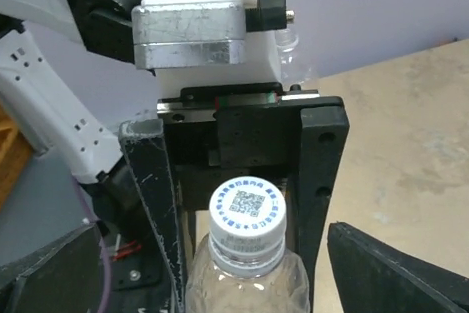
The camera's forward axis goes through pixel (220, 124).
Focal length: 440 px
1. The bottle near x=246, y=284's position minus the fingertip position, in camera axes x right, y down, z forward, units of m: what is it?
0.012, 0.027, 0.024
